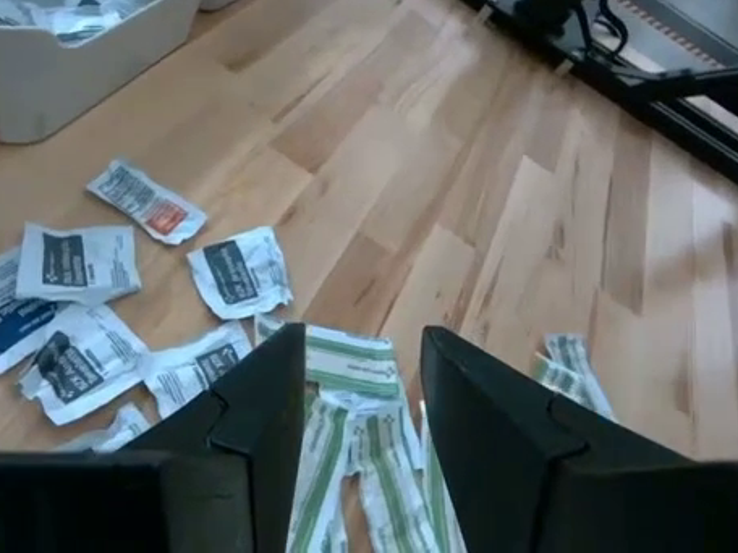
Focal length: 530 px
Q1. my fingertips and the striped strip at column 345, row 395, less than 9 centimeters apart? True or false?
A1. False.

